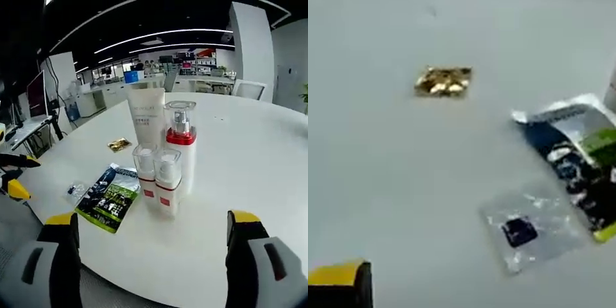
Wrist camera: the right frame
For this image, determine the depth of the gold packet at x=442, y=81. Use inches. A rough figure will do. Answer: approx. 13 inches
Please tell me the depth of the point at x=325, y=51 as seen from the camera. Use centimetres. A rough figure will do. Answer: approx. 42 centimetres
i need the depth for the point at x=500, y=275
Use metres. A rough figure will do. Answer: approx. 0.19 metres
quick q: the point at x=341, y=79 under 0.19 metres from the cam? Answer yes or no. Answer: no
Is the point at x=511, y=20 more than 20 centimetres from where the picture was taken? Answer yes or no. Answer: yes
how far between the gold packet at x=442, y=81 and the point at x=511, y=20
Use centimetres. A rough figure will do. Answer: approx. 23 centimetres
